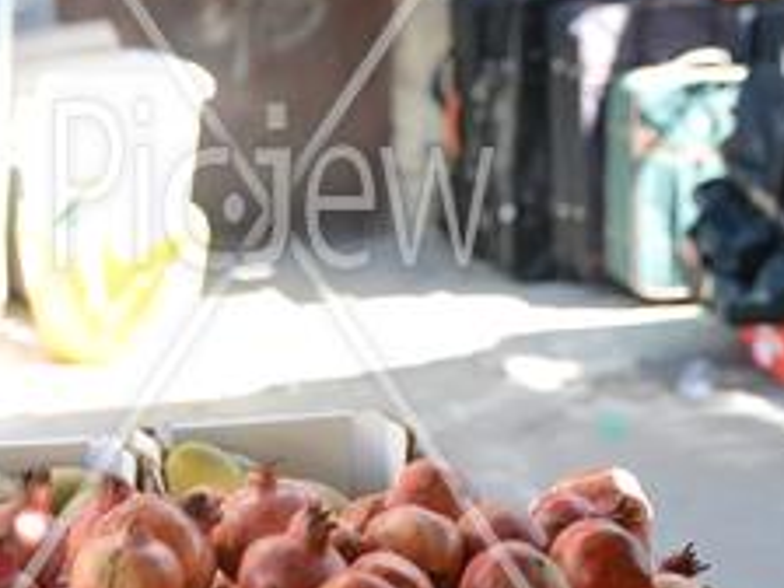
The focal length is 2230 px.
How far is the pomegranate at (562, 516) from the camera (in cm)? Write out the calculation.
Edges: (542, 541), (591, 505)
Real span ≈ 5.4 cm
Span in the image = √((591 - 542)² + (541 - 505)²) = 61 px
Distance from the camera = focal length · real span / span in the image = 2230 · 5.4 / 61 = 197.4 cm
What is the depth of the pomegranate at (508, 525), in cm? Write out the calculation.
Edges: (462, 533), (541, 529)
Real span ≈ 6.7 cm
Span in the image = √((541 - 462)² + (533 - 529)²) = 79 px
Distance from the camera = focal length · real span / span in the image = 2230 · 6.7 / 79 = 189.1 cm
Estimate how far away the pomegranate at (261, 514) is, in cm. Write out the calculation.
Edges: (217, 564), (305, 484)
Real span ≈ 10.1 cm
Span in the image = √((305 - 217)² + (564 - 484)²) = 119 px
Distance from the camera = focal length · real span / span in the image = 2230 · 10.1 / 119 = 189.3 cm
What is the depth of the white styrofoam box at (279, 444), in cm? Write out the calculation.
Edges: (168, 445), (409, 437)
Real span ≈ 25.5 cm
Span in the image = √((409 - 168)² + (445 - 437)²) = 241 px
Distance from the camera = focal length · real span / span in the image = 2230 · 25.5 / 241 = 236.0 cm
